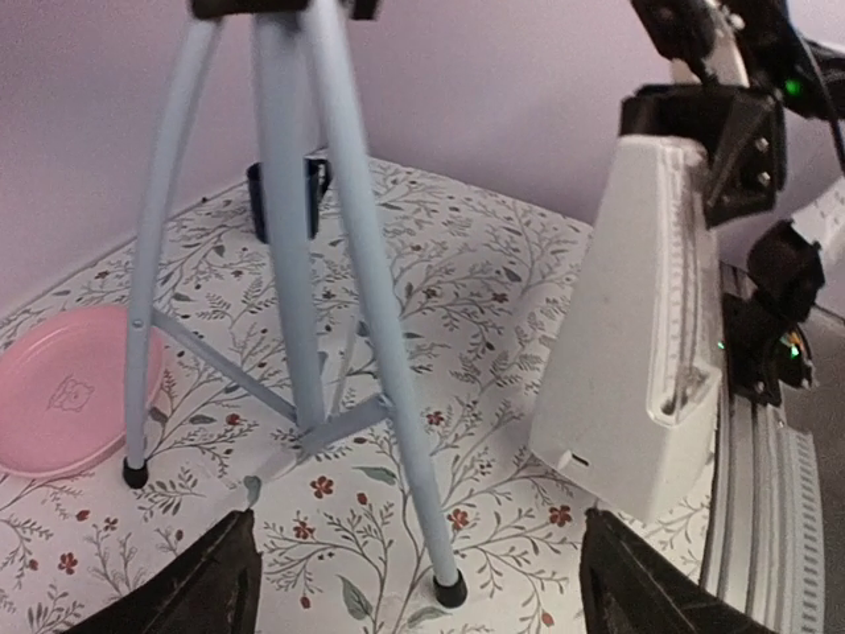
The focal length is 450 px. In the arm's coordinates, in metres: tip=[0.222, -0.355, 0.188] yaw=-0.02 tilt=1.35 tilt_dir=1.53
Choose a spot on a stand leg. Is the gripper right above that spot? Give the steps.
Stand leg: at (203, 33)
Where the gripper would land: below the picture
Offset right in the picture: about -0.085 m
Offset up in the picture: about 0.119 m
Picture right, in the arm's axes = (cos(yaw), sin(yaw)) = (cos(-0.02), sin(-0.02)) = (1.000, -0.020)
Picture up, in the arm's axes = (-sin(yaw), cos(yaw)) = (0.020, 1.000)
Move = offset right * picture right + offset up * picture up = -0.085 * (1.000, -0.020) + 0.119 * (0.020, 1.000) = (-0.083, 0.121) m
Goal = tip + move = (0.222, -0.355) + (-0.083, 0.121) = (0.139, -0.234) m
Distance to move = sqrt((-0.083)^2 + 0.121^2) = 0.147 m
Lined up (within 0.02 m)? 0.147 >= 0.02, so no
